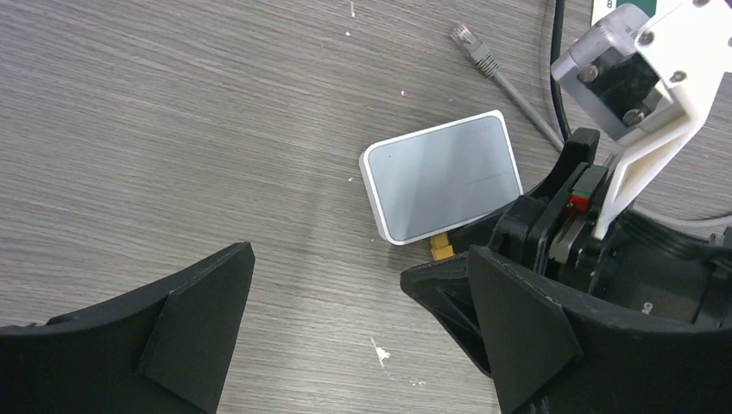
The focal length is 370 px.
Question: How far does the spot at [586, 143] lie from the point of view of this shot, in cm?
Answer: about 17.7 cm

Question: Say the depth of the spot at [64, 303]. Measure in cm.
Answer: about 23.3 cm

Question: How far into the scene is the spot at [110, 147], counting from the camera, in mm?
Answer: about 236 mm

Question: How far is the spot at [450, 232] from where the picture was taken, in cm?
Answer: about 26.0 cm

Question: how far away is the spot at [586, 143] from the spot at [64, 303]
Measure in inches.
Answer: about 12.4 in

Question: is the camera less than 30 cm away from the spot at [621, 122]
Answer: yes

